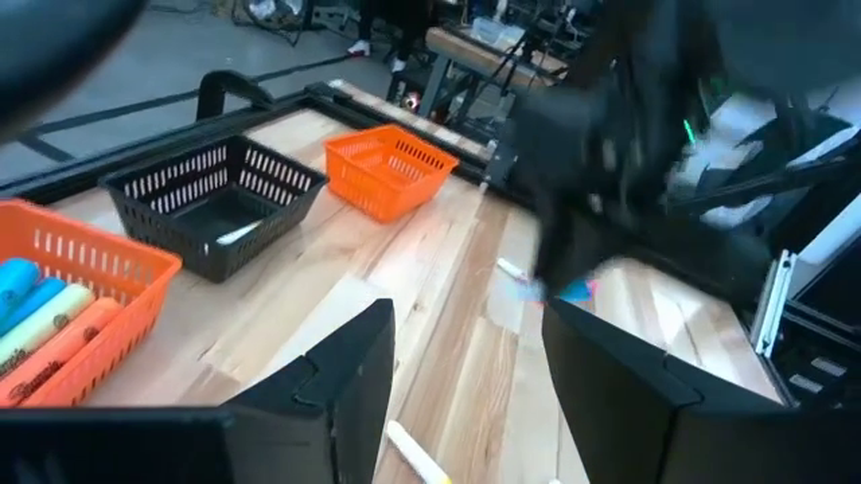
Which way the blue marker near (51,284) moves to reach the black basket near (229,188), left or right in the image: right.
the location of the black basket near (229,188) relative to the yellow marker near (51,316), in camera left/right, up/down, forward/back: 15 mm right, 99 mm up and 191 mm forward
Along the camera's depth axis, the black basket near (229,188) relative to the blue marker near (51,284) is farther.
